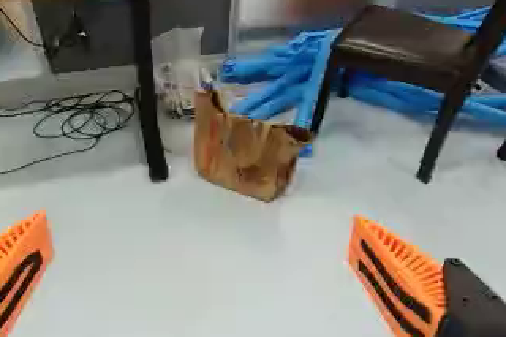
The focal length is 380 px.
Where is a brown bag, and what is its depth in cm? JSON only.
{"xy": [245, 155], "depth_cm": 121.9}
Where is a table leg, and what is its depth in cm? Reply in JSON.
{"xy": [158, 146], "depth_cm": 139.6}
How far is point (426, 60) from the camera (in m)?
1.16
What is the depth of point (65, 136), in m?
1.51
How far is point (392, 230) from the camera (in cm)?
120.1
